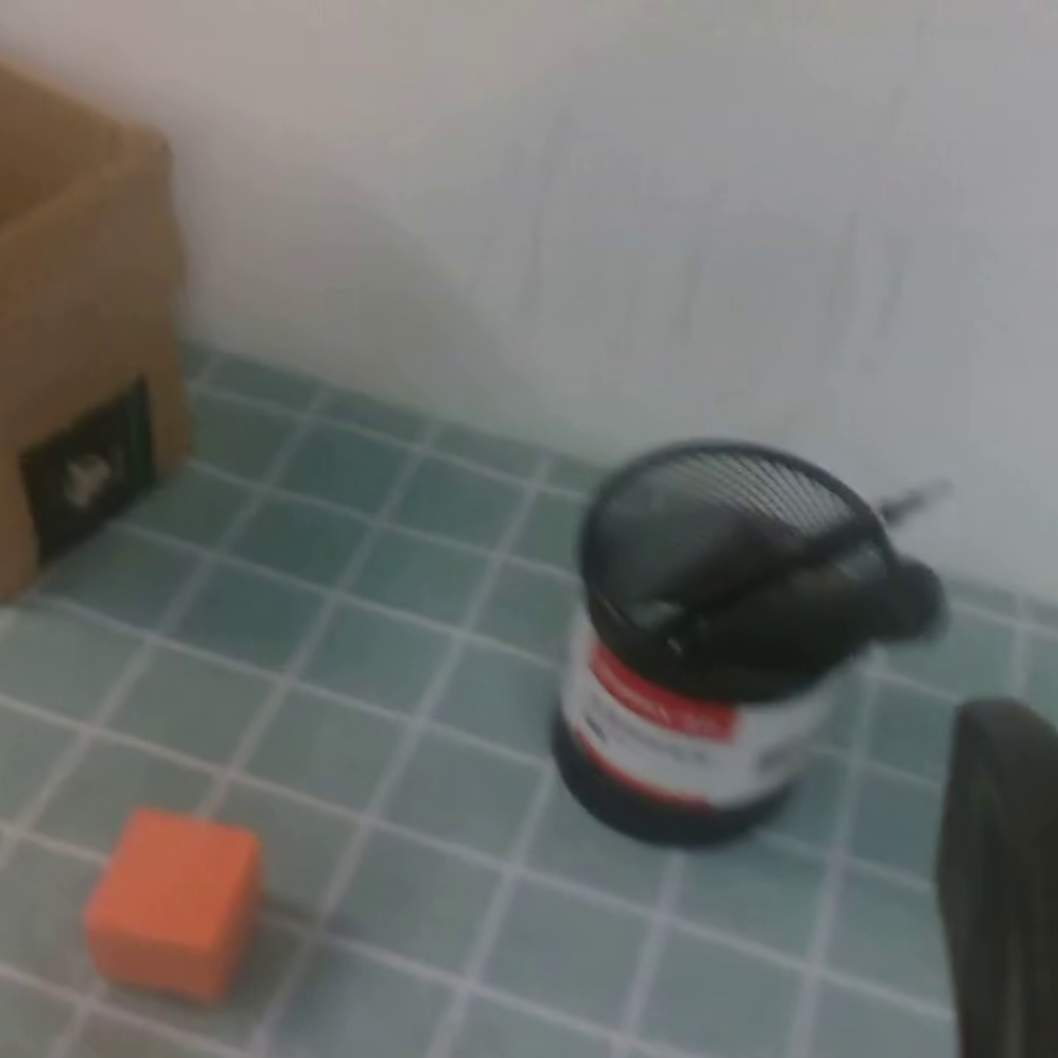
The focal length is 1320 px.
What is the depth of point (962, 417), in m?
0.489
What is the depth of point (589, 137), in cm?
47.5
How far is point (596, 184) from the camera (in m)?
0.486
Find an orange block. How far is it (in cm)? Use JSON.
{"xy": [177, 900], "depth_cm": 36.4}
